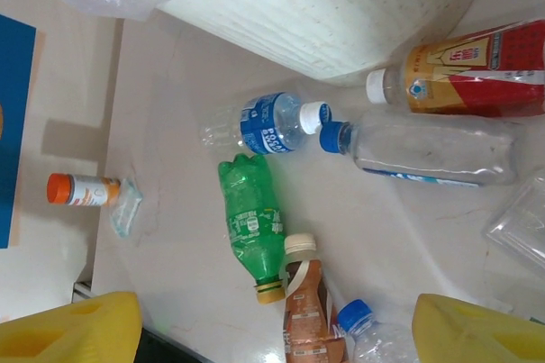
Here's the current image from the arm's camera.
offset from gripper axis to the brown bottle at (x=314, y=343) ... 3.5 centimetres to the right and 19.1 centimetres down
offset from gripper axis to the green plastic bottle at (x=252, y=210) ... 2.4 centimetres to the left and 11.9 centimetres down
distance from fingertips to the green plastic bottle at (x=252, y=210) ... 27.7 centimetres
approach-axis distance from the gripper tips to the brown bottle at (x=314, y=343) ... 14.4 centimetres
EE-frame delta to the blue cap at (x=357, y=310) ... 7.2 centimetres to the right, 16.8 centimetres down and 16.0 centimetres forward
